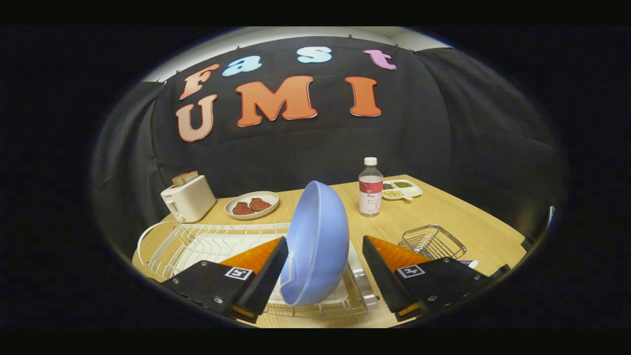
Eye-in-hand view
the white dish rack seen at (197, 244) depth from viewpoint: 40.7 centimeters
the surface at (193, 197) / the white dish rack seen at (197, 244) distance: 18.1 centimeters
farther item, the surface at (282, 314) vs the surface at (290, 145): The surface at (290, 145)
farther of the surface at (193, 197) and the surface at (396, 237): The surface at (193, 197)
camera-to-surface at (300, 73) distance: 54.1 centimeters
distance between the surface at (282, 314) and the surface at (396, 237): 26.3 centimeters
